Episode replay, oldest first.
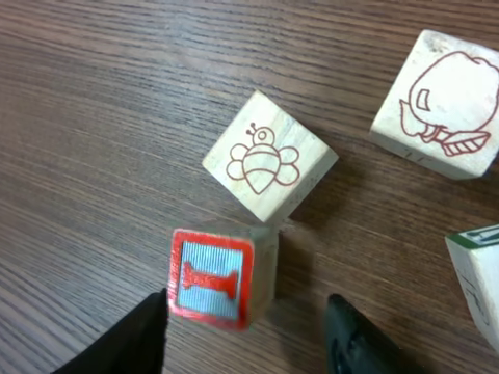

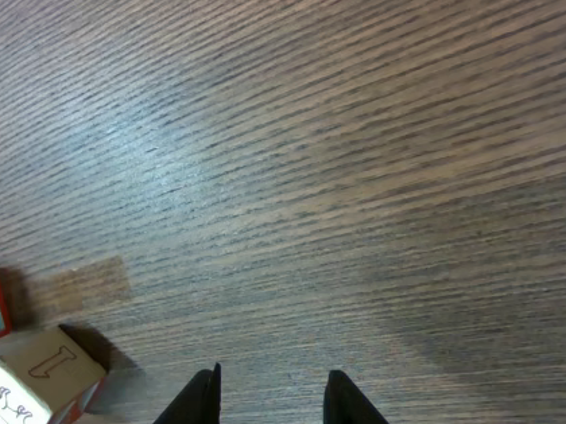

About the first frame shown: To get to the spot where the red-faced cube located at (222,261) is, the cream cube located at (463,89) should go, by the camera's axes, 0.06 m left, 0.05 m down and 0.02 m forward.
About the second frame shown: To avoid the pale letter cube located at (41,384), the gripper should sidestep right.
